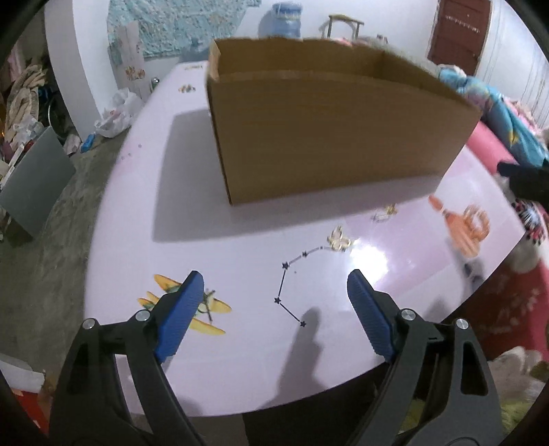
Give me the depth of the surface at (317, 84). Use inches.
about 4.0 inches
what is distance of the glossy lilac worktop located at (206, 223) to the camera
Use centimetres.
about 17.1 centimetres
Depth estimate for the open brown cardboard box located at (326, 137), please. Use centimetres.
about 13.8 centimetres
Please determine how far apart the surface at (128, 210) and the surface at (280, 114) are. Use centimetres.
about 17.0 centimetres
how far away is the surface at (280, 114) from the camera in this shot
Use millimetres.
about 116 millimetres
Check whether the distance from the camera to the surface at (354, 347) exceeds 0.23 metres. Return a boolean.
false
